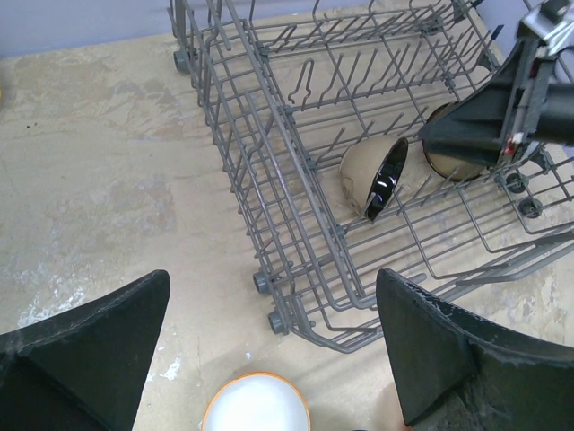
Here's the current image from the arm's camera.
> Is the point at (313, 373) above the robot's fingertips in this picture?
No.
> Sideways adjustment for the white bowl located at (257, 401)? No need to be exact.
Left: 3 cm.
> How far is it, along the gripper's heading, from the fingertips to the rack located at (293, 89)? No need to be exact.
About 42 cm.
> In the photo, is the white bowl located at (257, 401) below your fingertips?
Yes.
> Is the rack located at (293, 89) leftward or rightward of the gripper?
Right.
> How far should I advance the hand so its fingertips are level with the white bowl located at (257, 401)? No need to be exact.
About 3 cm.
